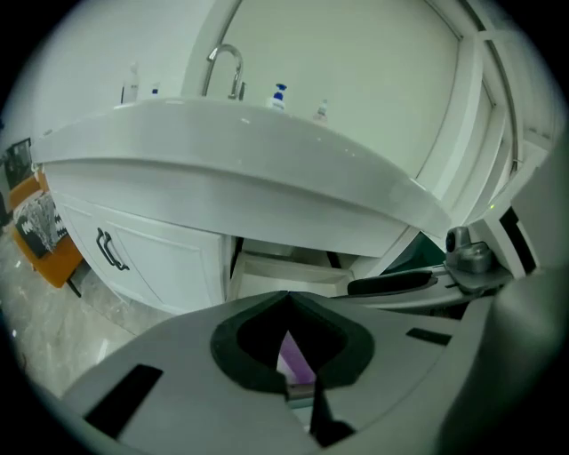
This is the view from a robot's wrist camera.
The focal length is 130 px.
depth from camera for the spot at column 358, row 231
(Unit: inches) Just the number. 7.2
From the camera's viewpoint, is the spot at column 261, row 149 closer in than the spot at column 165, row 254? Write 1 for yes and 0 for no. 1
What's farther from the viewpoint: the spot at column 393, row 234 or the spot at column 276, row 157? spot at column 393, row 234
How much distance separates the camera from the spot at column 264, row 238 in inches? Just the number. 7.1
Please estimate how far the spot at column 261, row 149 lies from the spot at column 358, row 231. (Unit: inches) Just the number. 6.7
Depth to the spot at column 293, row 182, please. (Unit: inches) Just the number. 3.9
